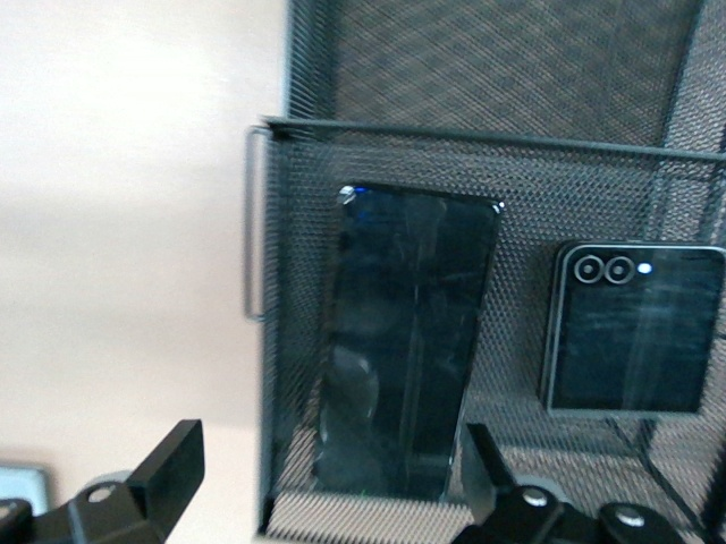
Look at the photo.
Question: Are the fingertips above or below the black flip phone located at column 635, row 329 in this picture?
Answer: below

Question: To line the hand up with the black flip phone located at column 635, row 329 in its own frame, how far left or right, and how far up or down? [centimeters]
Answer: 13.4 cm to the right, 3.0 cm up

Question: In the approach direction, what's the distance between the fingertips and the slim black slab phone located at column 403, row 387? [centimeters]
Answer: ~4.9 cm

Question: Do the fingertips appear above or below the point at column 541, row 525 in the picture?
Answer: above

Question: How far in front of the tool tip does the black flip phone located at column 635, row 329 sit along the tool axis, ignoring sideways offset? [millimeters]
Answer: ~36 mm

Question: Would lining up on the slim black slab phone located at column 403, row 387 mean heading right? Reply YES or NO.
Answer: YES

